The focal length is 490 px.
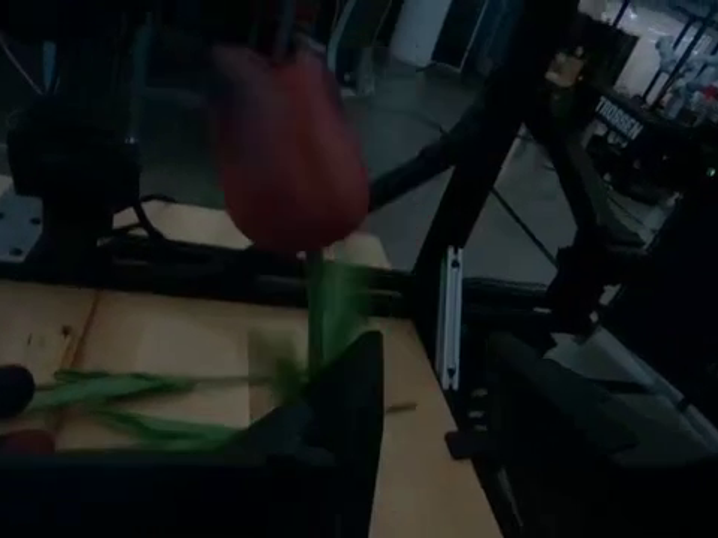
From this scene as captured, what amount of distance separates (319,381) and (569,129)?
2.399 feet

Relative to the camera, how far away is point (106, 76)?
1.319 ft

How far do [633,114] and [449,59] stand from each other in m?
5.166

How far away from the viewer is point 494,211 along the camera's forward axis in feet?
10.904

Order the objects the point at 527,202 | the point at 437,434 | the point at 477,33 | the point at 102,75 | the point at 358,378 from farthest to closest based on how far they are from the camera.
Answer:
the point at 477,33 > the point at 527,202 > the point at 437,434 > the point at 102,75 > the point at 358,378

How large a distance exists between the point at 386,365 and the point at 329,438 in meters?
0.452

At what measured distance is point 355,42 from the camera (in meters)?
2.676

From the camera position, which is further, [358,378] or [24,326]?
[24,326]

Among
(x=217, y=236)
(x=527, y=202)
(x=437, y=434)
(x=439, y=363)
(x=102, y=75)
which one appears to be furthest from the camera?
(x=527, y=202)

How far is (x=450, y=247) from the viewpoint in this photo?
533mm

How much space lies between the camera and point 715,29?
13.741ft

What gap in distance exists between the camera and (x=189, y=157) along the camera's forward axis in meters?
2.567

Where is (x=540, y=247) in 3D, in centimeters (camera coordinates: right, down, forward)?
(117.2, -14.0, 303.8)

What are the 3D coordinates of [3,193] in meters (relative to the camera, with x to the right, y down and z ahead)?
(-0.362, -0.077, 0.520)

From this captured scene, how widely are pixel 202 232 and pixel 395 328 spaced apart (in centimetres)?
26.3

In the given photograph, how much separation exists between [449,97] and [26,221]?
5.098m

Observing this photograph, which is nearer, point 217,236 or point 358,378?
point 358,378

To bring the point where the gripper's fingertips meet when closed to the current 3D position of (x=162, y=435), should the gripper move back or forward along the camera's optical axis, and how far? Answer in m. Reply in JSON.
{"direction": "forward", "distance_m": 0.256}

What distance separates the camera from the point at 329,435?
0.062m

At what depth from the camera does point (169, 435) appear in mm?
365

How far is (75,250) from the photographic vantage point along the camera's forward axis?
1.518 ft

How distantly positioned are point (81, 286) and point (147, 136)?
240.0 centimetres

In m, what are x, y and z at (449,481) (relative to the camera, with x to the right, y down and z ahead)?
(0.078, 0.182, 0.406)

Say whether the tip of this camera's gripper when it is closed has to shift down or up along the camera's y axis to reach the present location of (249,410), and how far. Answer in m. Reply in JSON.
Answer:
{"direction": "down", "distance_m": 0.099}

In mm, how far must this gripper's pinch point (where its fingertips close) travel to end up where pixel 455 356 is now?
428

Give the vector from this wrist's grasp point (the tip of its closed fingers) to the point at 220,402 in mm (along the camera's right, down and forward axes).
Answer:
(-133, 91, 303)
